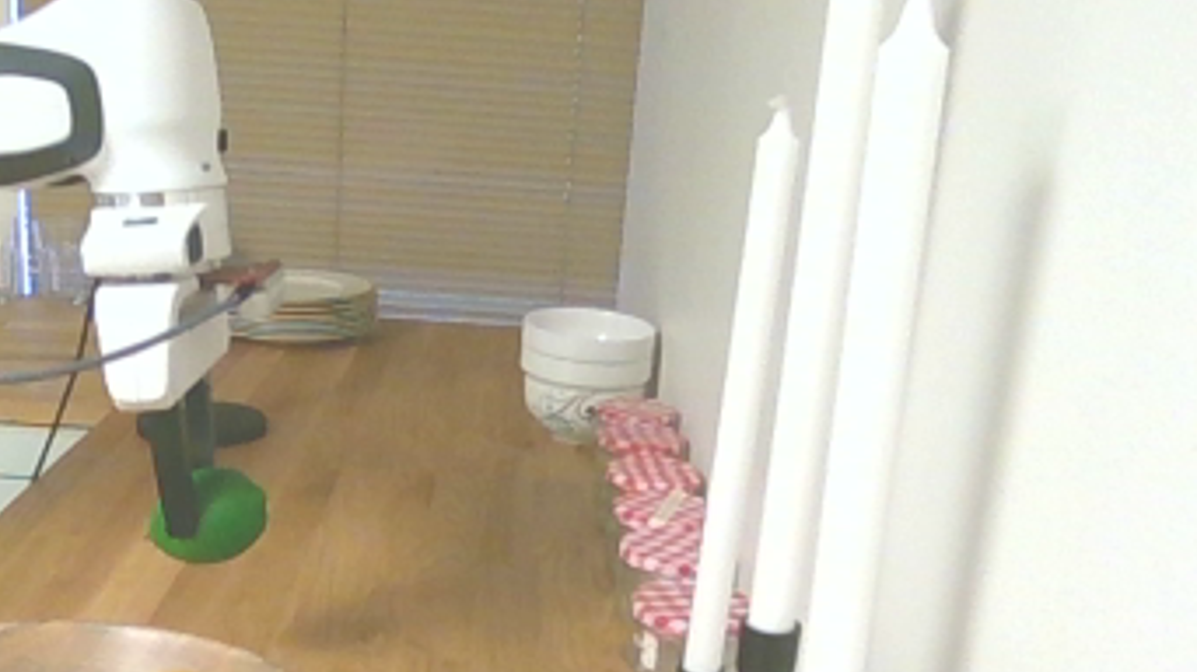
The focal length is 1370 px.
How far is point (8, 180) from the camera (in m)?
0.84
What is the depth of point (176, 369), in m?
0.84
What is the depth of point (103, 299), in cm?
81.1
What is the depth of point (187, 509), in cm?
90.4
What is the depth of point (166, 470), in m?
0.89
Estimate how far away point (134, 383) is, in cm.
81.4
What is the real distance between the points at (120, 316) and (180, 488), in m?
0.14
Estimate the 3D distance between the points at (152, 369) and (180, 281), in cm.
5.7
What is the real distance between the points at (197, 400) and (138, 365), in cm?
13.3
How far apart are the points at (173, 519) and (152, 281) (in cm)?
17.2
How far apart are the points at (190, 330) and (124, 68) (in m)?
0.17
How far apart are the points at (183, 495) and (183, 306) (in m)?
0.12
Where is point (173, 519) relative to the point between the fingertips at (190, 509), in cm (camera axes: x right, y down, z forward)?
-0.7, 0.6, -3.1
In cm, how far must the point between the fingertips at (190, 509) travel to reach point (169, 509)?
3.5
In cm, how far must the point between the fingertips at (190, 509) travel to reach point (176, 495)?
4.1
